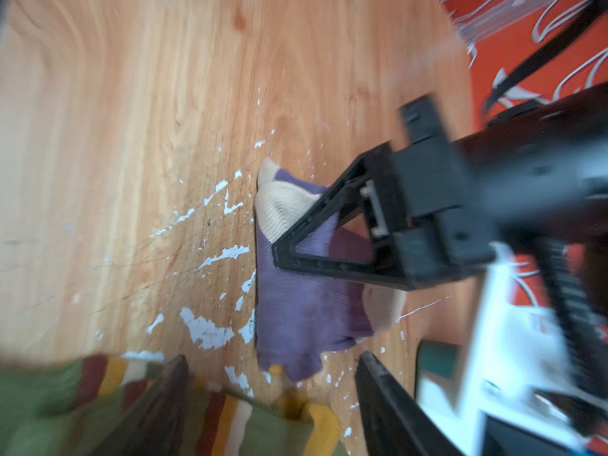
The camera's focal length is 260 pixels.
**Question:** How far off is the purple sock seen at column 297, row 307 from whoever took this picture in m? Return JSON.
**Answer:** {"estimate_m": 0.166}

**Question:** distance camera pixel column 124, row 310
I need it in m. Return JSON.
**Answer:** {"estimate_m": 0.122}

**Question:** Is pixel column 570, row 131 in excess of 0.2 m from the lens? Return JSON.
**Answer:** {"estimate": false}

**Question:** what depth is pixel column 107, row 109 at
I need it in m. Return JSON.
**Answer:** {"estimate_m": 0.123}

